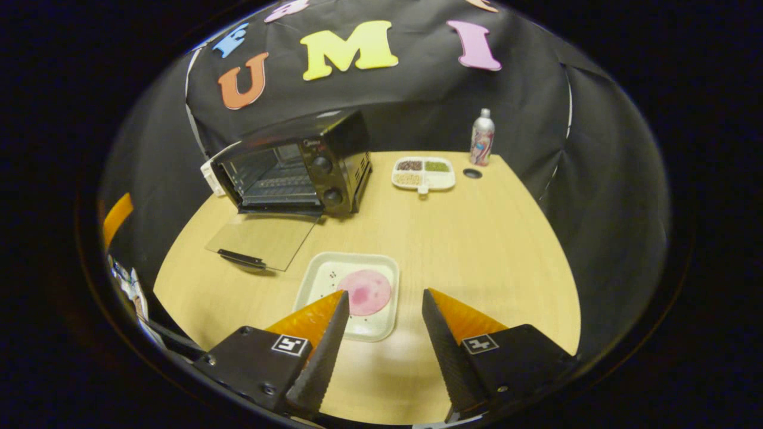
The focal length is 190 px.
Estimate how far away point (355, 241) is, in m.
0.32
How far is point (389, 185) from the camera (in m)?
0.44
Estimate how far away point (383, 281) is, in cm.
25.7
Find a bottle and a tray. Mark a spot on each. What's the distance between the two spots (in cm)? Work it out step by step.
Bottle: at (483, 130), depth ≈ 40.9 cm
Tray: at (422, 180), depth ≈ 42.2 cm
Difference in the image plane ≈ 25.1 cm
Depth difference = 42.2 − 40.9 = 1.3 cm
Straight-line distance = √(difference in the image plane² + depth difference²) = √(25.1² + 1.3²) = 25.1 cm
